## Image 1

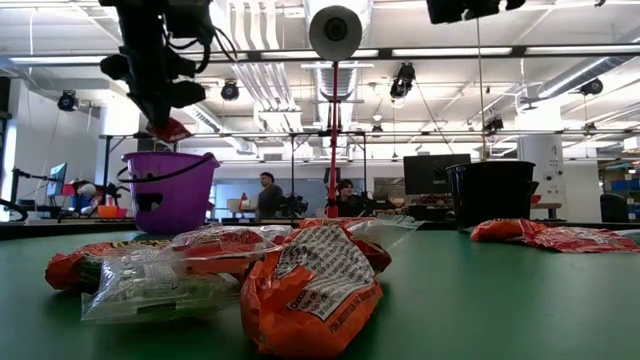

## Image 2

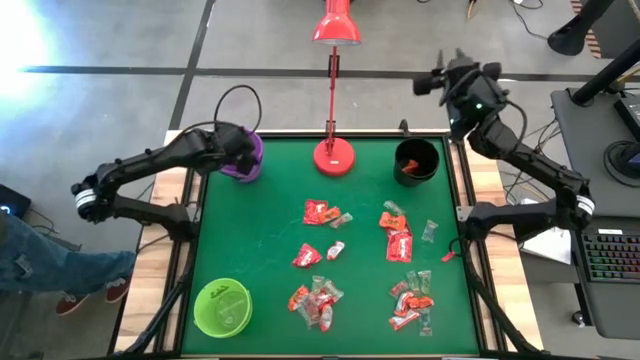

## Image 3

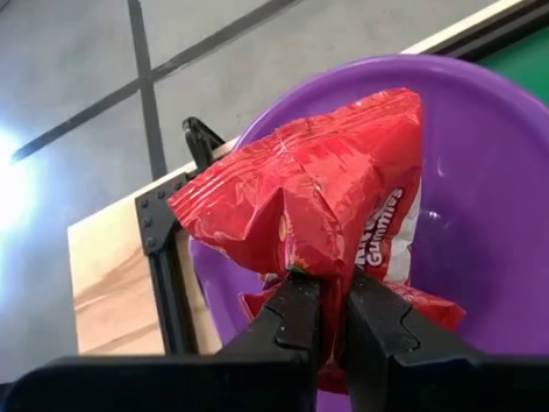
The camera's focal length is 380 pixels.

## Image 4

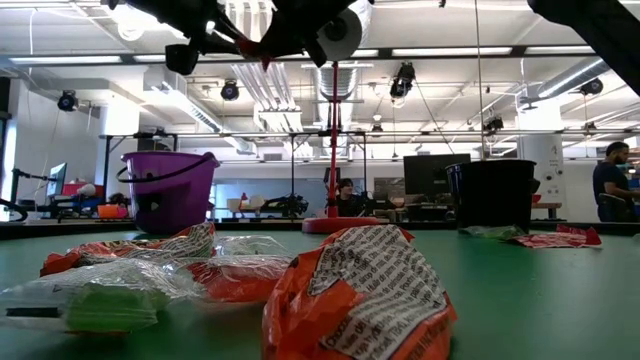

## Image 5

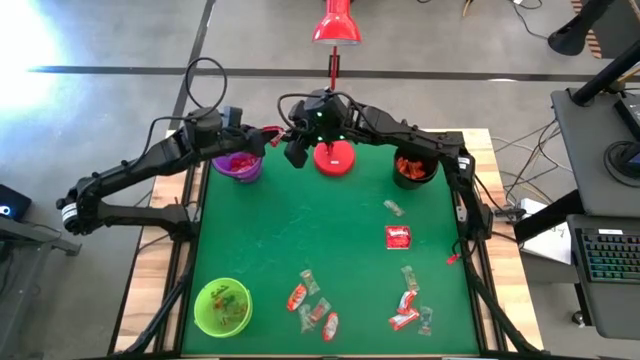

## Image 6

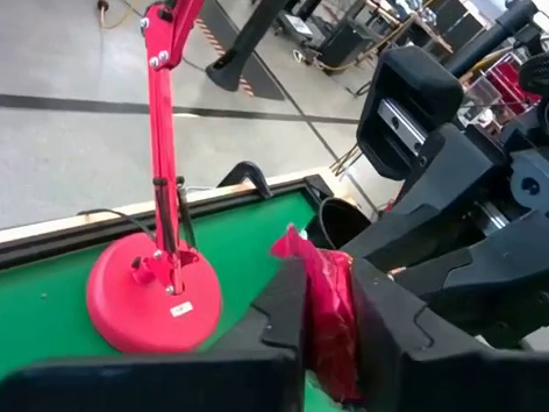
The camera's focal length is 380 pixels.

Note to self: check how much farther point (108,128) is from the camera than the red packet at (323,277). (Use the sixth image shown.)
167.2 centimeters.
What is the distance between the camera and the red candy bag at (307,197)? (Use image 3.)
The camera is 9.5 centimeters from the red candy bag at (307,197).
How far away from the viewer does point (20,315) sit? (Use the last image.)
I'd say 34.4 centimeters.
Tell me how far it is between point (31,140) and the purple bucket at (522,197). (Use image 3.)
Roughly 228.4 centimeters in a straight line.
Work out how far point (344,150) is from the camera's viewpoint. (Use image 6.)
328.9 centimeters from the camera.
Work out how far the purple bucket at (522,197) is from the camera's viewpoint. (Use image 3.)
It's roughly 16.7 centimeters from the lens.
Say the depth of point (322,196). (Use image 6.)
79.1 centimeters or so.
